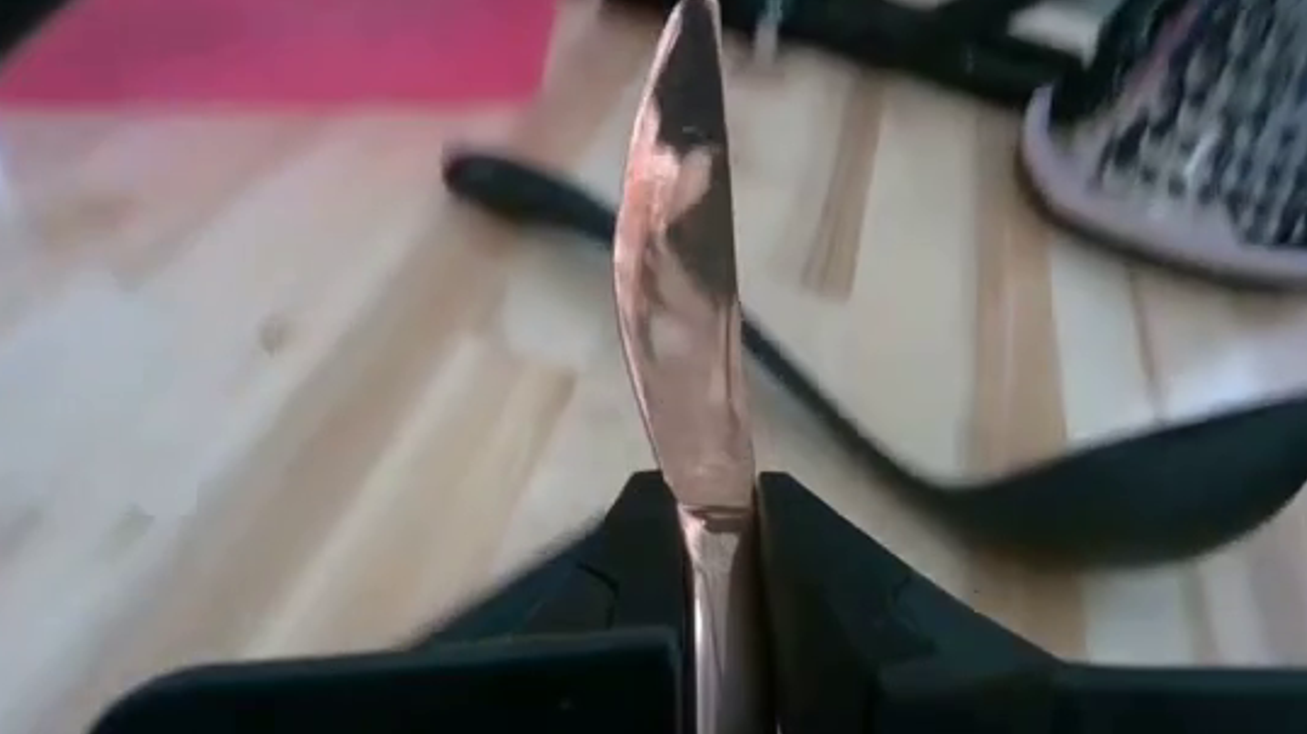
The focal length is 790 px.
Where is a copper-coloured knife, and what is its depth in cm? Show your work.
Pixel: (676, 275)
Edge pixels: (640, 405), (744, 396)
Apparent span = √((744 − 640)² + (405 − 396)²) = 104 px
Physical span ≈ 1.4 cm
Distance from the camera = focal length × physical span ÷ apparent span = 790 × 1.4 ÷ 104 = 10.6 cm
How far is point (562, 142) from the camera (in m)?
0.37
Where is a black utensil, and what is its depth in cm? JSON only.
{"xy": [1145, 499], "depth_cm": 21.2}
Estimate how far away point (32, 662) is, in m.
0.19
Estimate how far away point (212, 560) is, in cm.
21.1
